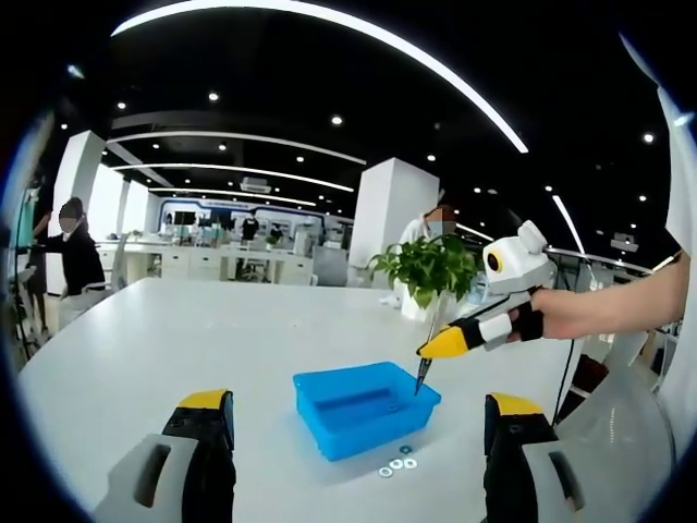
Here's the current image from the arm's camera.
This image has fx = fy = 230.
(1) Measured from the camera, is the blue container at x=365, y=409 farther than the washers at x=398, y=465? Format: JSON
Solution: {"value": true}
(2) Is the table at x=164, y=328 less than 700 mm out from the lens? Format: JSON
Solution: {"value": true}
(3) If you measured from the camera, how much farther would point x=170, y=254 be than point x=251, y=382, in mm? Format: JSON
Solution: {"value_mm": 1553}
